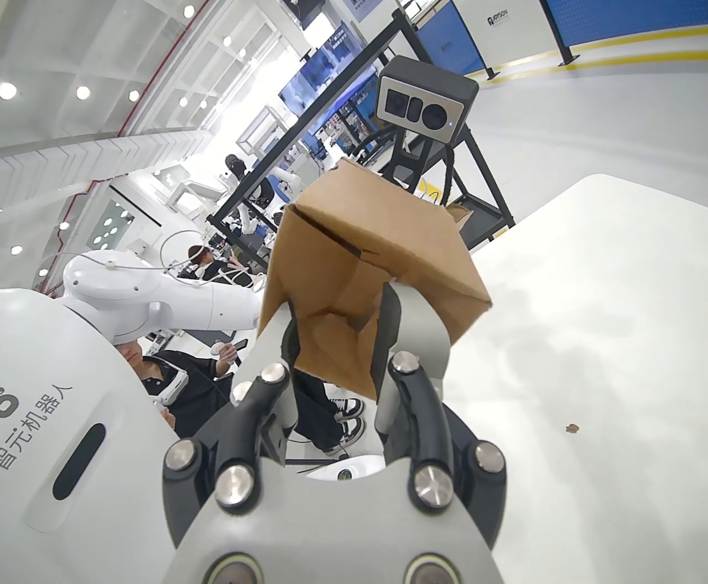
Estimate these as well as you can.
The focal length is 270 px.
farther item, the surface at x=394, y=321 vs the surface at x=564, y=147	surface at x=564, y=147
the surface at x=516, y=144 depth (m)	2.15
the surface at x=516, y=144–the surface at x=344, y=55 distance (m)	2.99
lens-to-surface at x=102, y=111 distance (m)	3.65
range to the surface at x=67, y=91 (m)	2.99
